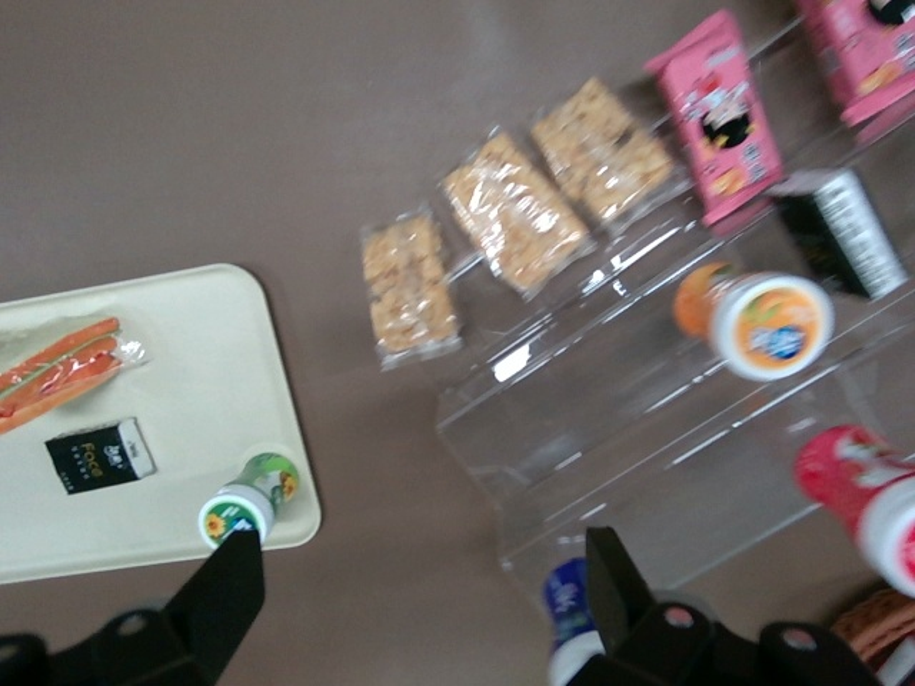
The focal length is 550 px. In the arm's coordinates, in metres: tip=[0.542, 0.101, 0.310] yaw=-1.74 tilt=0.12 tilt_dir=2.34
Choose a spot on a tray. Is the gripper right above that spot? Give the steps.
Tray: pixel (172, 372)
Going straight down, the gripper lands at: (480, 321)
Offset right in the picture ≈ -0.276 m
Offset up in the picture ≈ -0.041 m
Picture right, in the arm's axes = (cos(yaw), sin(yaw)) = (cos(-1.74), sin(-1.74)) = (-0.168, -0.986)
Picture up, in the arm's axes = (-sin(yaw), cos(yaw)) = (0.986, -0.168)
Move = offset right × picture right + offset up × picture up = -0.276 × (-0.168, -0.986) + (-0.041) × (0.986, -0.168) = (0.006, 0.279) m
Goal = tip + move = (0.542, 0.101) + (0.006, 0.279) = (0.548, 0.380) m
Length of the move = √(0.006² + 0.279²) = 0.279 m
Lined up (within 0.02 m)? 0.279 ≥ 0.02, so no
